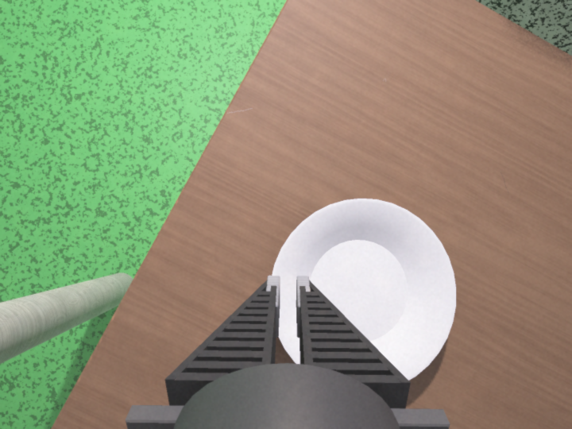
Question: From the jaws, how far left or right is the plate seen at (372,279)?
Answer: 2.8 in to the right.

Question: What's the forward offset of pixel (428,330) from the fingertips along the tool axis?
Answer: Approx. 2.8 in.

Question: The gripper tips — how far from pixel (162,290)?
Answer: Approx. 5.5 in.

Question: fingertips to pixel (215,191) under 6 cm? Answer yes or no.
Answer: No.

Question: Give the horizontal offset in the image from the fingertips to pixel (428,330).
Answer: 4.5 in to the right.

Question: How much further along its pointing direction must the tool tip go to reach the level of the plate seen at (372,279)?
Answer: Approx. 3.7 in.

